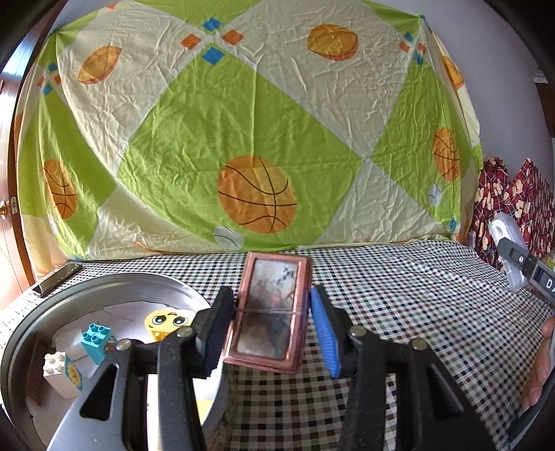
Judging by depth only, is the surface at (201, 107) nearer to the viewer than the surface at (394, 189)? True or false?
true
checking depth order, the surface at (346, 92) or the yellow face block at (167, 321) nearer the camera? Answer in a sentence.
That would be the yellow face block at (167, 321).
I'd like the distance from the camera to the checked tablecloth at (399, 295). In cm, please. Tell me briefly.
Maybe 28.8 cm.
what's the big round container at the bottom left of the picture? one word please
bowl
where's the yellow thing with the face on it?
it's in the big grey container on the table.
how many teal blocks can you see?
just one
